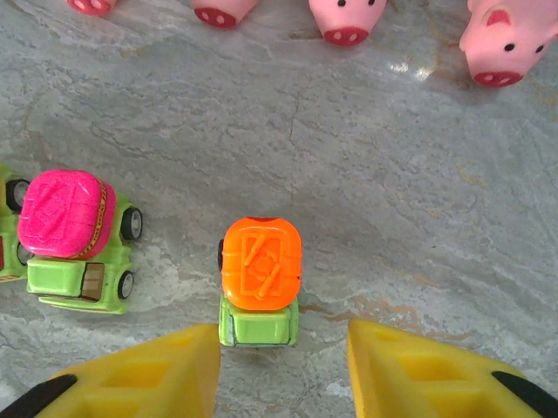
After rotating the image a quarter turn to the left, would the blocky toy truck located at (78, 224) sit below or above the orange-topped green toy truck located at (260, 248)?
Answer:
below
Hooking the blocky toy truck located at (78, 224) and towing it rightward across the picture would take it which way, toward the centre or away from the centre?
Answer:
toward the centre
